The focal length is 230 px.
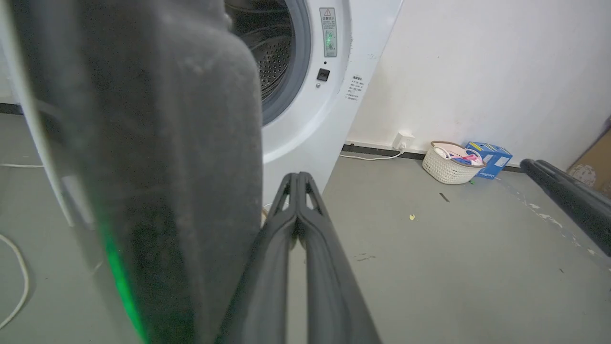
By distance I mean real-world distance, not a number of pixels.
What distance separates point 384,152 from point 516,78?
782 mm

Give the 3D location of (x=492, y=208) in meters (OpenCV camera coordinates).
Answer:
(0.974, 0.218, 1.163)

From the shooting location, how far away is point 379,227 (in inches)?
33.72

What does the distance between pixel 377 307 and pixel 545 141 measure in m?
1.860

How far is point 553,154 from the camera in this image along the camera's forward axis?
1.663 meters

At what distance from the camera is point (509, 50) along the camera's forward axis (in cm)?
106.7

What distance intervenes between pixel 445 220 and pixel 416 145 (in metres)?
0.501

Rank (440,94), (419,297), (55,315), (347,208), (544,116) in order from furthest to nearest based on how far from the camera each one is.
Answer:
(544,116), (440,94), (347,208), (419,297), (55,315)

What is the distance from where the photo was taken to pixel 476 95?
119.0 cm

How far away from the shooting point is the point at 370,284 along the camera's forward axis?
0.659 meters

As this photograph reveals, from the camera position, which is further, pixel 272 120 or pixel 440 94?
pixel 440 94

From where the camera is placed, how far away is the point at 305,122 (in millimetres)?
506

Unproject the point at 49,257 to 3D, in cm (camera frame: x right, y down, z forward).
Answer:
(-56.0, 20.3, 48.5)

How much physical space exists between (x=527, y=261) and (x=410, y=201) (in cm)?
50.1

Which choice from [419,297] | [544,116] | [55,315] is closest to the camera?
[55,315]

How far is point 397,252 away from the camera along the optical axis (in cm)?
78.4

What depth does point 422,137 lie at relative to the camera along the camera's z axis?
1.317 meters

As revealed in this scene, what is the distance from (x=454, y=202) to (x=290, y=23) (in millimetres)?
1133

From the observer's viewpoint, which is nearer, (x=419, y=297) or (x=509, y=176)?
(x=419, y=297)

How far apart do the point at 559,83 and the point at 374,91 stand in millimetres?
1159

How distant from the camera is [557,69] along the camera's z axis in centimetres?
118.4

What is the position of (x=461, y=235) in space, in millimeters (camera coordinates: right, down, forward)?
(644, 282, 931)
